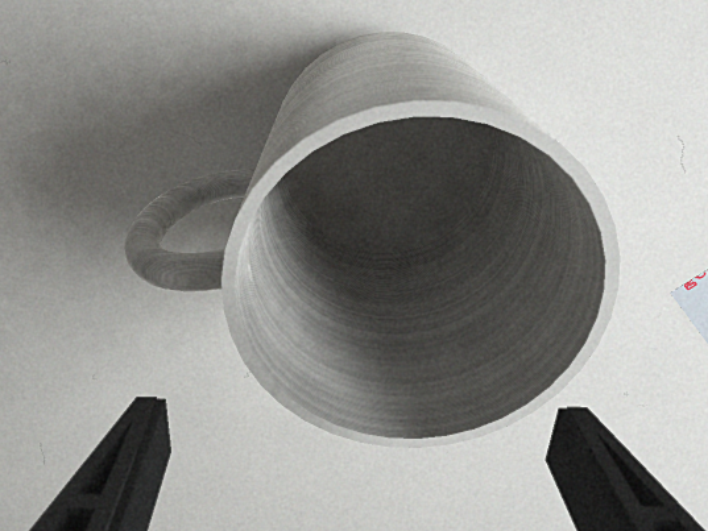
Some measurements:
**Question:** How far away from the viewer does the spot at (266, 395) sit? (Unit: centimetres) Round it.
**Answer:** Approximately 29 centimetres.

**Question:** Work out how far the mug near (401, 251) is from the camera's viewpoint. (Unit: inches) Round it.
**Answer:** Looks like 10 inches.

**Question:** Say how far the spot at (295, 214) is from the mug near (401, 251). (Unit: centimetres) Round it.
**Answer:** Straight line: 5 centimetres.

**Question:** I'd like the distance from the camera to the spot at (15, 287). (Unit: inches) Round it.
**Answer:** The depth is 10 inches.

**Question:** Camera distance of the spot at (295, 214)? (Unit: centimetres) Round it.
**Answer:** Looks like 24 centimetres.

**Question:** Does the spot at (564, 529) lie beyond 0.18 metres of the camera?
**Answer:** Yes

